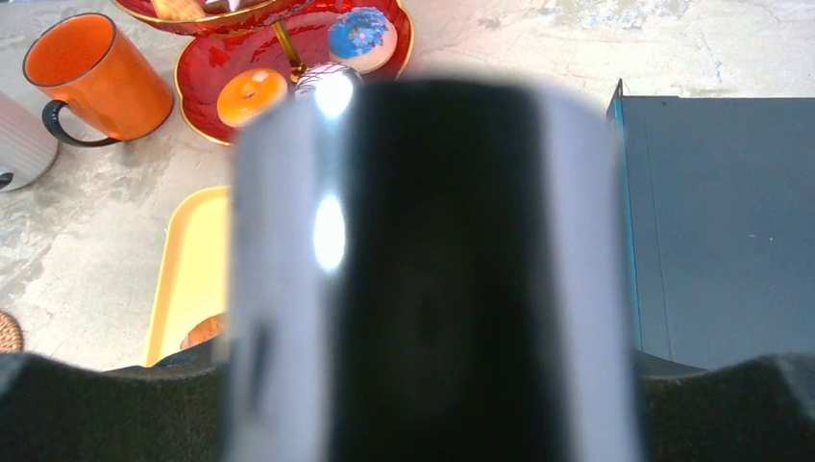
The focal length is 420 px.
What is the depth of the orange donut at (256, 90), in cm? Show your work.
Real size ~ 6.7 cm
Opposite edges: (218, 114), (280, 75)
Apparent size = sqrt((280 - 218)**2 + (114 - 75)**2) = 73 px
Depth = focal length * real size / apparent size = 420 * 6.7 / 73 = 38.5 cm
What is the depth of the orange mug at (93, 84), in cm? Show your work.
Real size ~ 10.3 cm
Opposite edges: (45, 125), (136, 50)
Apparent size = sqrt((136 - 45)**2 + (125 - 50)**2) = 118 px
Depth = focal length * real size / apparent size = 420 * 10.3 / 118 = 36.7 cm
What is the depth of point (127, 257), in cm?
37.3
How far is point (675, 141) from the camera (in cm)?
29.6
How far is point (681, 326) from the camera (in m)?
0.247
